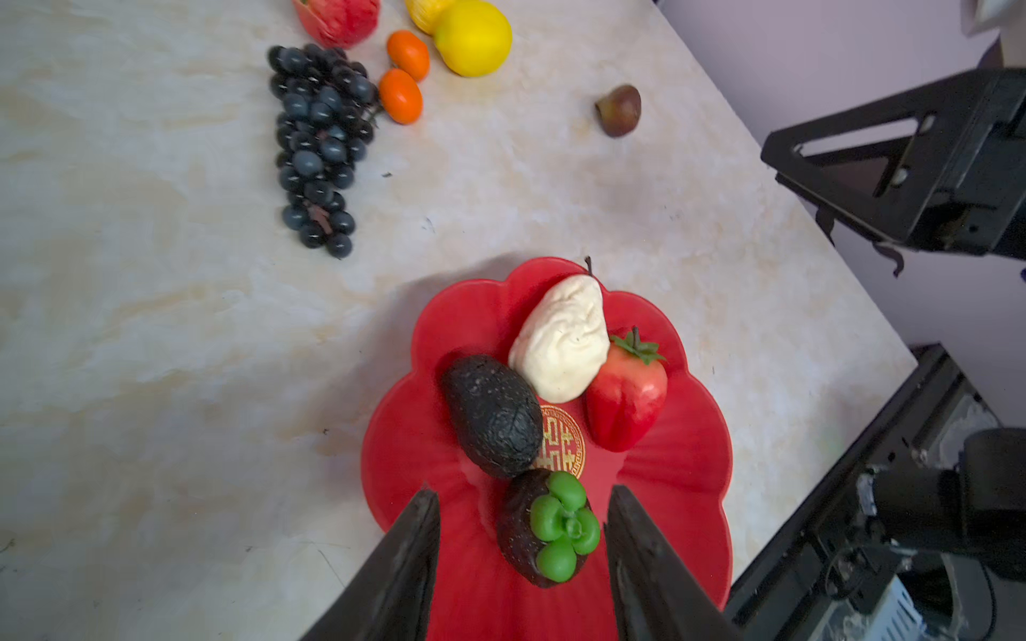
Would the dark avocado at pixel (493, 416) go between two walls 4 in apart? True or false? True
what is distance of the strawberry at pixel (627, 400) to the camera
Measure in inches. 10.1 in
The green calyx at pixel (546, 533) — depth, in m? 0.196 m
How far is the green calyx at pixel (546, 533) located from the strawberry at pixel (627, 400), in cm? 10.3 cm
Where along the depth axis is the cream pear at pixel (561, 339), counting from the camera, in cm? 24.1 cm
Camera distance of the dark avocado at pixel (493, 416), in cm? 21.7 cm
